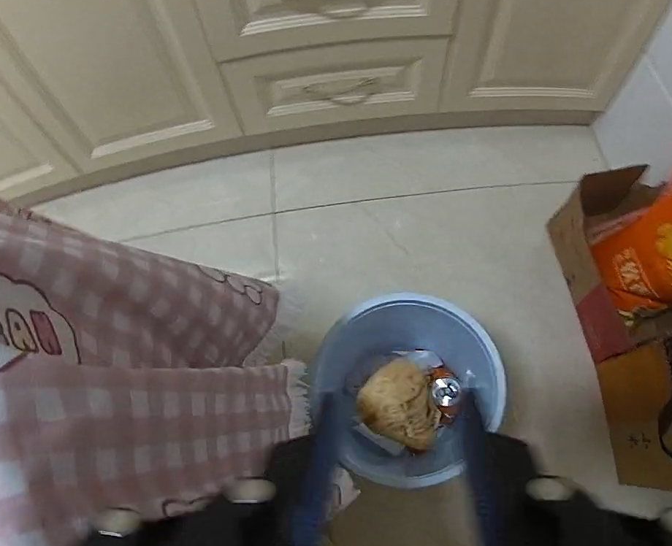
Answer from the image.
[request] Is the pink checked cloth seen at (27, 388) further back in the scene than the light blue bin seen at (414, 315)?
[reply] no
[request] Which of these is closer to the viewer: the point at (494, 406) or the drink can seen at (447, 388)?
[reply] point at (494, 406)
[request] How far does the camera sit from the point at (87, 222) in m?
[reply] 0.98
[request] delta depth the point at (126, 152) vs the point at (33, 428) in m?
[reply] 0.77
